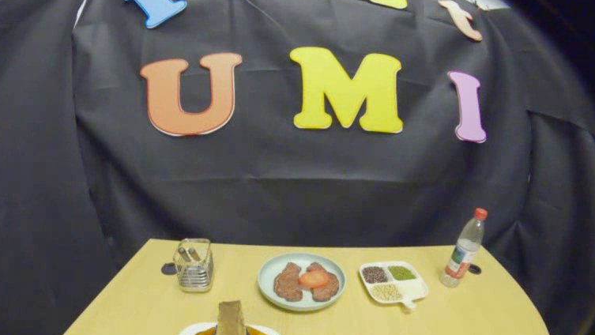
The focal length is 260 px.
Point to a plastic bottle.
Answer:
[464, 248]

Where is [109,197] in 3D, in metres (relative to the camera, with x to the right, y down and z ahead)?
(-0.639, 0.087, 0.699)

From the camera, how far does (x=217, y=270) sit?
0.564 metres

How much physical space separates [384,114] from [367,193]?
12.20 inches

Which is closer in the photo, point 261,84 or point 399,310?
point 399,310

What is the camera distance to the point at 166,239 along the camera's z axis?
0.776 metres

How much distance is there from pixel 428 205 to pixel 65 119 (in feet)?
4.243

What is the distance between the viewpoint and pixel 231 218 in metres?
0.793

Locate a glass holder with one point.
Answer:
[193,265]

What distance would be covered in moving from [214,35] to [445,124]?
2.782 feet

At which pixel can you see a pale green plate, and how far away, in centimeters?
(300,303), 45.8 centimeters

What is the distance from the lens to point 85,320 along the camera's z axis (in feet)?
0.922

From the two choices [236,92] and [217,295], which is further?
[236,92]

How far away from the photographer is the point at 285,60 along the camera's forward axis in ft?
2.448

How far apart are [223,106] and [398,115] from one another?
0.568 meters

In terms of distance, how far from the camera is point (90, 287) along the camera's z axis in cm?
56.5

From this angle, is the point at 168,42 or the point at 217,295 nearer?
the point at 217,295

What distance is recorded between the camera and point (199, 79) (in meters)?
0.721

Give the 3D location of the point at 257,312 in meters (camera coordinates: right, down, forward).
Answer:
(-0.069, 0.327, 0.425)

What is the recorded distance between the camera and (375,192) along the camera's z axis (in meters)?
0.835
